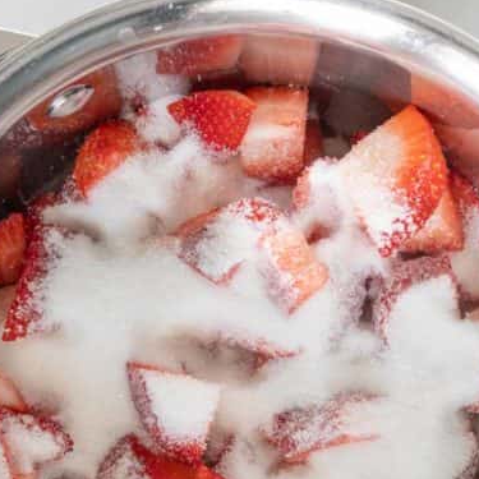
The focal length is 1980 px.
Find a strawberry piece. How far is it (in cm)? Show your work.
Location: (396, 179)
Edge pixels: (380, 253), (410, 106)
Apparent span = √((410 - 380)² + (253 - 106)²) = 150 px
Physical span ≈ 3.6 cm
Distance from the camera = focal length · physical span / apparent span = 1980 · 3.6 / 150 = 47.5 cm
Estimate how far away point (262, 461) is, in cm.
47.9
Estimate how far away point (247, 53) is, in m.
0.46
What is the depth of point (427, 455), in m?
0.47
